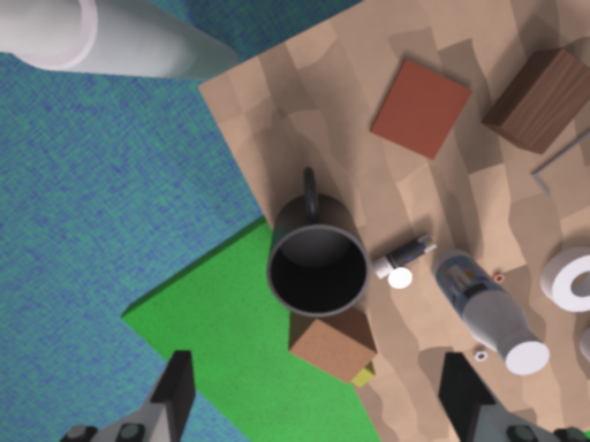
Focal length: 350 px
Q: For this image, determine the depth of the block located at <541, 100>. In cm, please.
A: The depth of the block located at <541, 100> is 27.8 centimeters.
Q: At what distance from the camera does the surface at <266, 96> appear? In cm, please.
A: The camera is separated from the surface at <266, 96> by 31.2 centimeters.
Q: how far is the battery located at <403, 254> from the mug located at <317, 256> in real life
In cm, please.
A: The distance separating the mug located at <317, 256> and the battery located at <403, 254> is roughly 8.8 centimeters.
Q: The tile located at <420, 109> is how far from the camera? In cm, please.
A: The tile located at <420, 109> lies at roughly 30.9 centimeters from the camera.
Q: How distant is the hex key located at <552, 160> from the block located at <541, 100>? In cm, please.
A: As the crow flies, the block located at <541, 100> to the hex key located at <552, 160> is 7.8 centimeters.
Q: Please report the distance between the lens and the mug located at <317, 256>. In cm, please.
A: The distance from the camera to the mug located at <317, 256> is 36.5 centimeters.
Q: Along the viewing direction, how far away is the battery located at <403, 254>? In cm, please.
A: Measured from the camera, the battery located at <403, 254> is 34.9 centimeters away.
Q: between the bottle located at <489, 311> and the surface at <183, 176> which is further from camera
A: When the bottle located at <489, 311> and the surface at <183, 176> are compared by camera distance, the farther is the surface at <183, 176>.
